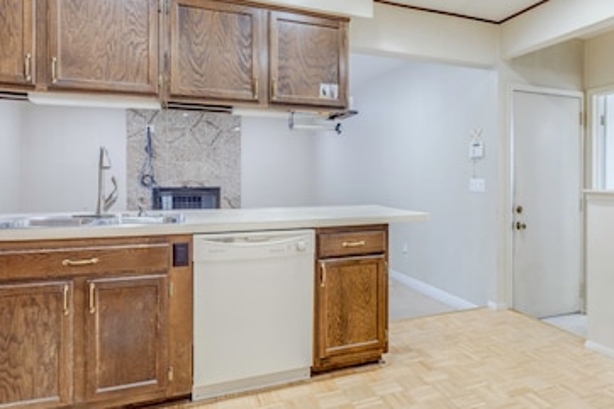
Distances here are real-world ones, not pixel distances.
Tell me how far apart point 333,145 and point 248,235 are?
504 cm

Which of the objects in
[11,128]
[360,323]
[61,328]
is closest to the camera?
[61,328]

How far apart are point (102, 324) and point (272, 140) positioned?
5.85m

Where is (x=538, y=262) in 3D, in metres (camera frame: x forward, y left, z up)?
(4.10, -2.14, -0.54)

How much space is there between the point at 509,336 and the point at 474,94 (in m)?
2.15

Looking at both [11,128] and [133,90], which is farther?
[11,128]

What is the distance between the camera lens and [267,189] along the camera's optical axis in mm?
8164

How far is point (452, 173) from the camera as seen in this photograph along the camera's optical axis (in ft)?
14.8

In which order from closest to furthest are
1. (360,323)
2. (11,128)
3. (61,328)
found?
(61,328) < (360,323) < (11,128)

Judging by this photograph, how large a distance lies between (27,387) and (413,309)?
2.96 meters

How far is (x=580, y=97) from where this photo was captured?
404cm

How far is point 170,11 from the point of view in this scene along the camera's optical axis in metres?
2.95

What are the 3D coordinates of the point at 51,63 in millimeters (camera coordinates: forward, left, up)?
(2821, 1342, 772)

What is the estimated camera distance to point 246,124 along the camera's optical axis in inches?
313

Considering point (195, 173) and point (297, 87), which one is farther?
point (195, 173)

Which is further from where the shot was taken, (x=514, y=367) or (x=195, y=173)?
(x=195, y=173)

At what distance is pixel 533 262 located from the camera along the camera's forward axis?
13.4ft

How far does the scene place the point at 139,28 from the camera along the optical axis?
291cm

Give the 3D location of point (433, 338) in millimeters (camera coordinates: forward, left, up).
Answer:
(3445, -948, -987)

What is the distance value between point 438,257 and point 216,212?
2555 mm

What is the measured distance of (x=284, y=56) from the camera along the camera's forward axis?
10.3 feet

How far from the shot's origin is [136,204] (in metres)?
7.51

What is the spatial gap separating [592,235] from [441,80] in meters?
2.25
